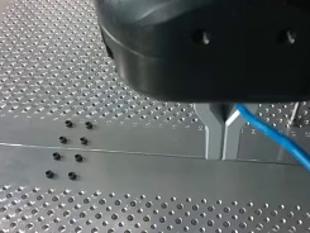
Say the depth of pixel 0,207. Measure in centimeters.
50 cm

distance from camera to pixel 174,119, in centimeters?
59 cm

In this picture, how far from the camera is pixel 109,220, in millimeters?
479 mm

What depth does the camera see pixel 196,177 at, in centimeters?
51 cm

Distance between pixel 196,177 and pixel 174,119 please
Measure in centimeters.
11 cm

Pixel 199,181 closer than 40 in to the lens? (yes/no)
yes

